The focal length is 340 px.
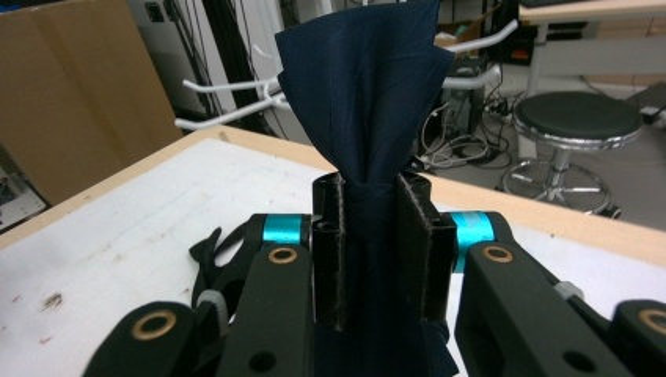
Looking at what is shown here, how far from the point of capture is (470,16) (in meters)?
2.530

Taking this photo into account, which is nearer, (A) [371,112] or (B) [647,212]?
(A) [371,112]

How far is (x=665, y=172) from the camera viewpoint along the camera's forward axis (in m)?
1.328

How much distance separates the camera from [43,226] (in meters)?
0.527

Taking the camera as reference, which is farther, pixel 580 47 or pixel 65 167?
pixel 65 167

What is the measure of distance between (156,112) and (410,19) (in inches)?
86.02

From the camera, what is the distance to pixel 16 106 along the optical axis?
4.868ft

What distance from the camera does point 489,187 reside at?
1.403 meters

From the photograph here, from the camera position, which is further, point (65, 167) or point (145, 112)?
point (145, 112)

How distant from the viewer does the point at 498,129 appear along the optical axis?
1768 millimetres

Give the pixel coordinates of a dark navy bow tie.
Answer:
(368, 102)

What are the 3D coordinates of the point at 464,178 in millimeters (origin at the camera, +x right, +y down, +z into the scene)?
(569, -41, 1478)

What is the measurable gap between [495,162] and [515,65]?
1.340 meters

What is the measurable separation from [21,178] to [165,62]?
106.3 cm

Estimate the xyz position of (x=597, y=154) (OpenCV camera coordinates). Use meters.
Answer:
(1.156, -0.144, 1.479)

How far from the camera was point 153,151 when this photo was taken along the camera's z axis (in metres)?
2.010

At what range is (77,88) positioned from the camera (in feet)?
5.355

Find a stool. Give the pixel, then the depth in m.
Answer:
[577,121], 0.924 m

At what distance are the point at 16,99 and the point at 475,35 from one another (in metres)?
2.581
